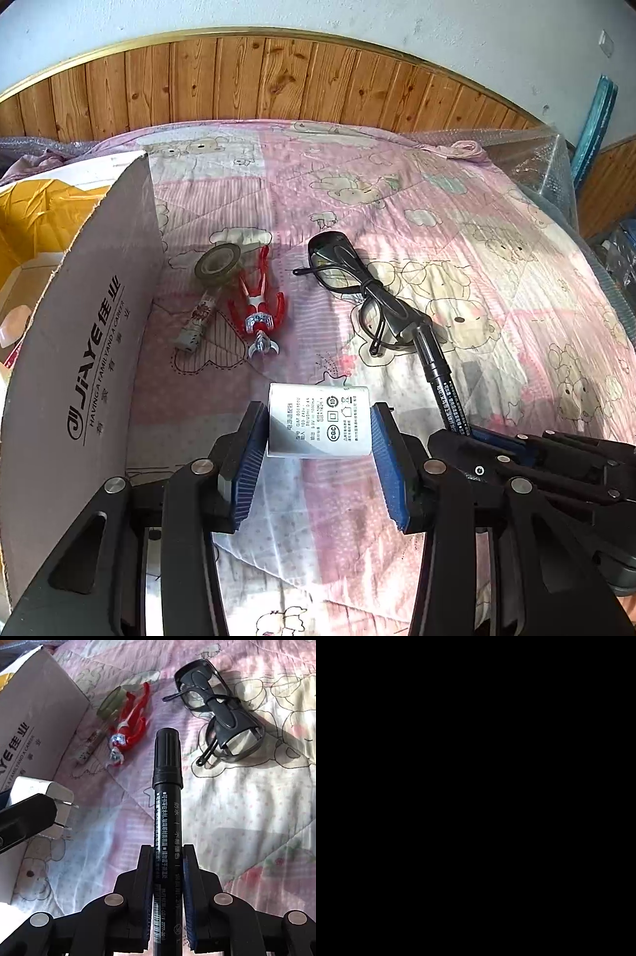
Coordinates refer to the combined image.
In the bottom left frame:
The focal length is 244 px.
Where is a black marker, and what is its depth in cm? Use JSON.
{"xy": [166, 828], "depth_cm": 11.3}
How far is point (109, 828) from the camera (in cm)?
21.8
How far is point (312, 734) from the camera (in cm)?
18.2
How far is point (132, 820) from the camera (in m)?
0.213
